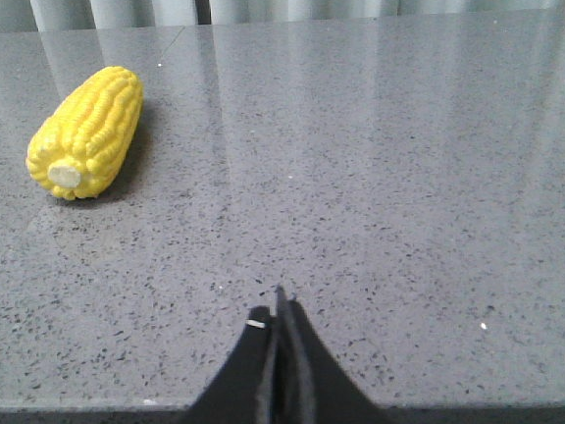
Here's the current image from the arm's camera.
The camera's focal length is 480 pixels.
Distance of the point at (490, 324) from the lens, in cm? 19.7 cm
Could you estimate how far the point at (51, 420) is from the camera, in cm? 17.2 cm
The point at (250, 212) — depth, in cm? 27.2 cm
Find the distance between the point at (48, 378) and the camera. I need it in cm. 18.1 cm
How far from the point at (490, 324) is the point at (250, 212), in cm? 13.4 cm
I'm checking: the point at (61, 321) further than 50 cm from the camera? no
